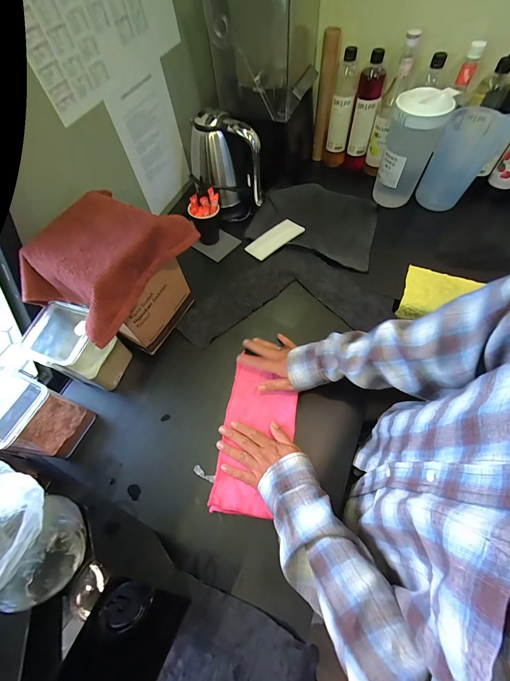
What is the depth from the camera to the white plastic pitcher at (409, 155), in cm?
72.5
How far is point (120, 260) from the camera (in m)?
0.461
